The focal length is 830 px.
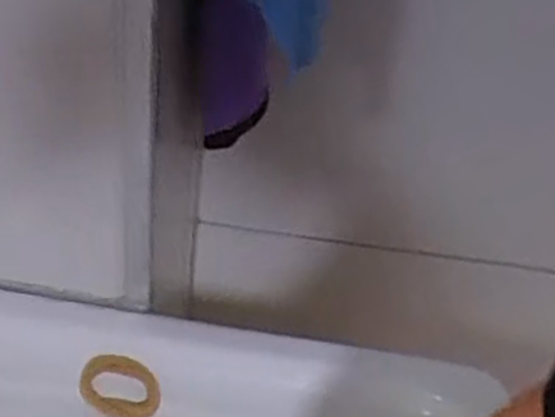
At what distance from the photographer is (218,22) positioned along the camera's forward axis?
0.556 meters

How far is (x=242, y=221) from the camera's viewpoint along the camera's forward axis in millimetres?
822

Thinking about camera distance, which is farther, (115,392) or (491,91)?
(491,91)

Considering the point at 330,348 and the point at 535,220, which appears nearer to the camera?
the point at 330,348

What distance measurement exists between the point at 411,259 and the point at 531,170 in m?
0.138

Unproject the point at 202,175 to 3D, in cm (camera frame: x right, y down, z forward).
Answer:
(-7.0, -2.9, 78.0)

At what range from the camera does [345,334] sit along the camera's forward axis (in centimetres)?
87.9

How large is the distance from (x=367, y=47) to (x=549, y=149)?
0.245 m

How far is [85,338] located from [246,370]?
0.115 m

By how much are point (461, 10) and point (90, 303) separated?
0.386m

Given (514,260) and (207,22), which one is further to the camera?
(514,260)

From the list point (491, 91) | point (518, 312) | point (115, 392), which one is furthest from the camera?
point (518, 312)

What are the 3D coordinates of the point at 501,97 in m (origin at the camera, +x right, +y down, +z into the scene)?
(0.198, -0.096, 0.806)

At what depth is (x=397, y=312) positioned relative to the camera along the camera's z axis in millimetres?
872

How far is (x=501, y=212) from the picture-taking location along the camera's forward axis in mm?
851

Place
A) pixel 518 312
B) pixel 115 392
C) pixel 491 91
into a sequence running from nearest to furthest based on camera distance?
pixel 115 392
pixel 491 91
pixel 518 312

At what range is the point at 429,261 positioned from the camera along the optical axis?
33.53 inches

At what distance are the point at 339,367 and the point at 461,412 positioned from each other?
0.080 metres

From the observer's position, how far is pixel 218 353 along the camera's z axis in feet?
1.828

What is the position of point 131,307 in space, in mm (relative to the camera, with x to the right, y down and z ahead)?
(-103, 70, 578)

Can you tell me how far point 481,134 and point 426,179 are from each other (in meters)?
0.062

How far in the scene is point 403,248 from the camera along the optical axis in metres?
0.844

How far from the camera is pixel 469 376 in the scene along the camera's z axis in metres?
0.546
